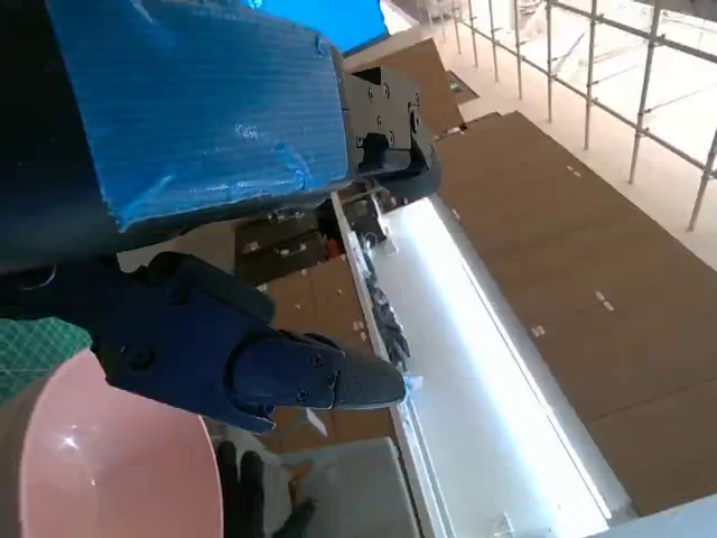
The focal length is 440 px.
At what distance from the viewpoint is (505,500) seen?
1.788 metres

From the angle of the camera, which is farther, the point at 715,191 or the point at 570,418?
the point at 715,191

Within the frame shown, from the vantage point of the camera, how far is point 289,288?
101.81 inches

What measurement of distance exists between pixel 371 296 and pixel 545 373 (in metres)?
0.979

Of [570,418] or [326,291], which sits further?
[326,291]

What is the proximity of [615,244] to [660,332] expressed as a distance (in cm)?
52.1

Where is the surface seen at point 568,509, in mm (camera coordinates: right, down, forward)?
(827, 929, 1701)

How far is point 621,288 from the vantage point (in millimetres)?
1992

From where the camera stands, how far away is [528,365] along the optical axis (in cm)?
200.4

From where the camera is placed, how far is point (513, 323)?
2126 millimetres

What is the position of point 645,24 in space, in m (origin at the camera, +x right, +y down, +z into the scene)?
(1.853, -1.589, 2.792)

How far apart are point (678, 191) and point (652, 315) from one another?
1.192 meters

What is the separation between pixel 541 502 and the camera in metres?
1.746

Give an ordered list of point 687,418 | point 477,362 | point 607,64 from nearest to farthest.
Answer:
point 687,418 < point 477,362 < point 607,64

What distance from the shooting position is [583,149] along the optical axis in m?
3.110

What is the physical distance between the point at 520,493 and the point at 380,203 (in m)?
2.165

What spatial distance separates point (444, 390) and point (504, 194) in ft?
4.073

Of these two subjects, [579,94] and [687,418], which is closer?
[687,418]

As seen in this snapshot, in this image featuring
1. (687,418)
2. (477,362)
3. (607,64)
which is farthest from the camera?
(607,64)

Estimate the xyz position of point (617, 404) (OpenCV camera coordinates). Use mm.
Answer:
(1009, 512, 1685)

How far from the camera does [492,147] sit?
9.807ft

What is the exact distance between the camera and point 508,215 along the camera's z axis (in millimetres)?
2518

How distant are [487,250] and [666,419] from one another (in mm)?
1121
